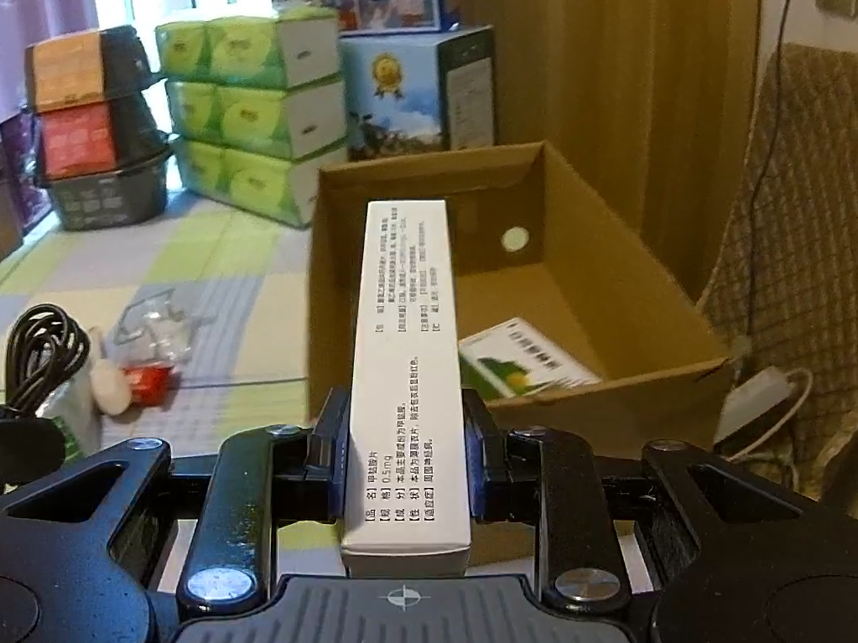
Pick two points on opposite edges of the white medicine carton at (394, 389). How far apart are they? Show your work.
Actual span ≈ 2.2 cm
Endpoints: (351, 389), (460, 389)
Apparent span = 460 - 351 = 109 px
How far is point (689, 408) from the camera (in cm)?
28.9
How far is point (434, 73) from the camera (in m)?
0.678
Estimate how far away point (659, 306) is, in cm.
36.1
